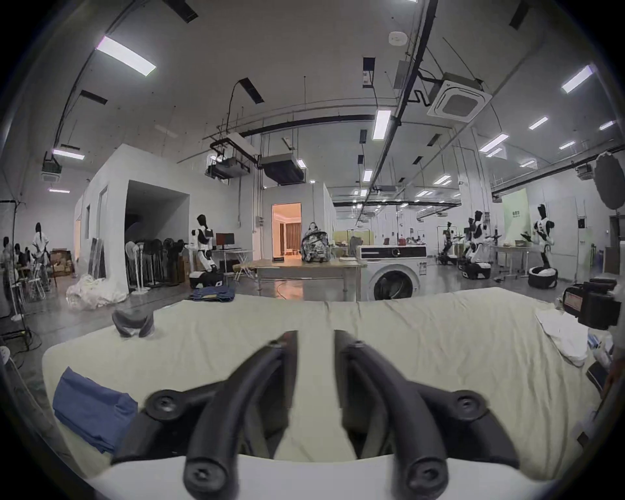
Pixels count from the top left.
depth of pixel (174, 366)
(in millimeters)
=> 336 millimeters.
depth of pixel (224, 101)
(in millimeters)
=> 3907 millimeters.
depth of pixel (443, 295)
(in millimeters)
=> 862 millimeters.
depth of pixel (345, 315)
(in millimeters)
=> 772 millimeters.
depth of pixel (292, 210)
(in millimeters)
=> 6930 millimeters.
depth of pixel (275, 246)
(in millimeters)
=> 6913 millimeters.
